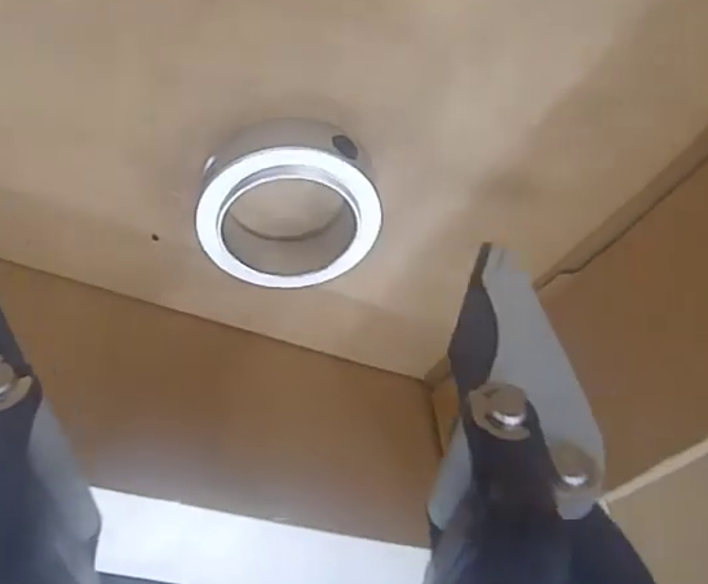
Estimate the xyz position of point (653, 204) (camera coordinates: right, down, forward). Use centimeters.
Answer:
(8.3, -2.4, 18.3)

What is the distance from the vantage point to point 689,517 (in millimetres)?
283

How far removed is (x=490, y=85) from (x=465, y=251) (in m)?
0.06

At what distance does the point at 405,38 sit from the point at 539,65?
0.03 m

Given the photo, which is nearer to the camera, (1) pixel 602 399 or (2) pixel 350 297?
(1) pixel 602 399

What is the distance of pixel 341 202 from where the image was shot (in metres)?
0.17

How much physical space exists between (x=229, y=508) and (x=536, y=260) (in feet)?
0.39

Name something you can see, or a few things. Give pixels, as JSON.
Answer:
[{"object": "shiny metal ring", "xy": [290, 216]}]

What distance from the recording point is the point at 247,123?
5.95 inches

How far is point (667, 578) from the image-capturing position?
0.929 ft

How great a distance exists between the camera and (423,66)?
14.6 cm

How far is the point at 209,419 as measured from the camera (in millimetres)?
187

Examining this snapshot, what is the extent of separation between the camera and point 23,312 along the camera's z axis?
171 millimetres

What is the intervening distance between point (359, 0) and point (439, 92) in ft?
0.10

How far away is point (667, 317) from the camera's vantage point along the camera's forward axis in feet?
0.56

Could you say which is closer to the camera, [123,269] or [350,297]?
[123,269]

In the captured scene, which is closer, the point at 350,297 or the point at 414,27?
the point at 414,27

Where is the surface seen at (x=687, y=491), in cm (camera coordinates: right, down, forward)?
(14.1, 8.4, 28.7)
